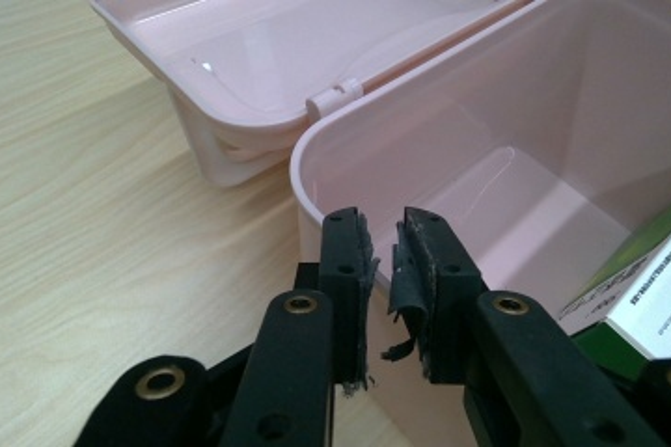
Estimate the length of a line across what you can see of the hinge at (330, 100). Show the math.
True span ≈ 2.0 cm
Opposite edges: (308, 112), (360, 86)
Apparent span = √((360 − 308)² + (112 − 86)²) = 58 px
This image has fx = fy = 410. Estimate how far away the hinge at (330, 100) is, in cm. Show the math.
Depth = focal length × true span ÷ apparent span = 410 × 2.0 ÷ 58 = 14.1 cm
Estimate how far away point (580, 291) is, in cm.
24.9
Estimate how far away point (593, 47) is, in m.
0.23
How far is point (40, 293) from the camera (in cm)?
22.4
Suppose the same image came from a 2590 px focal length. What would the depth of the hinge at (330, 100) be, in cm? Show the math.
Depth = focal length × true span ÷ apparent span = 2590 × 2.0 ÷ 58 = 89.3 cm
